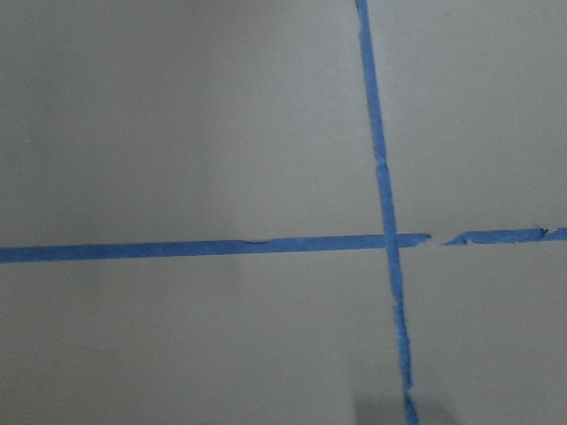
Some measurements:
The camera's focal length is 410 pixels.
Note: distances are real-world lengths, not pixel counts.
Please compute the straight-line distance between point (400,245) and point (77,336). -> about 9.2 in
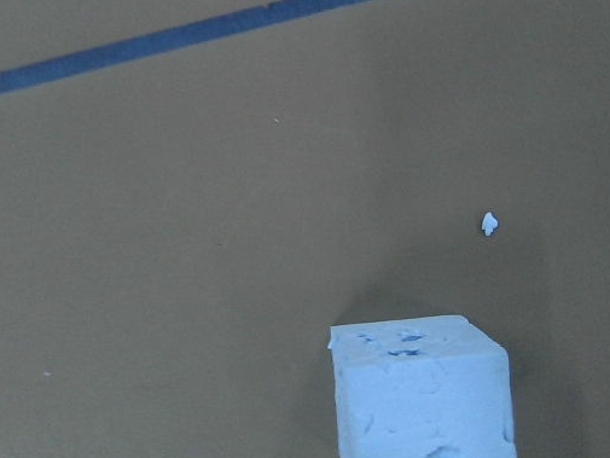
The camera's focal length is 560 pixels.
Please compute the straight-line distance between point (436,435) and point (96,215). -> about 6.8 in
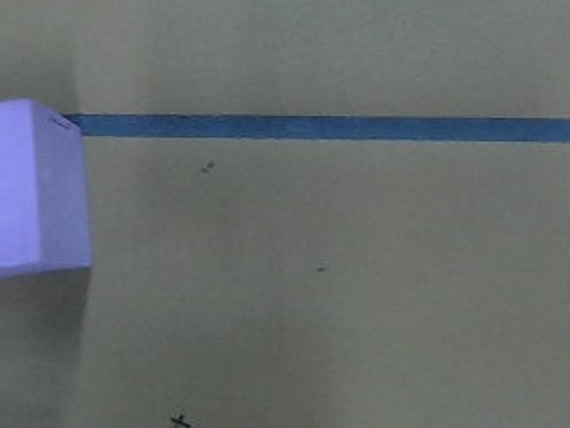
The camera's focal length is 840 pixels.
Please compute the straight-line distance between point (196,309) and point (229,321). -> about 0.6 in
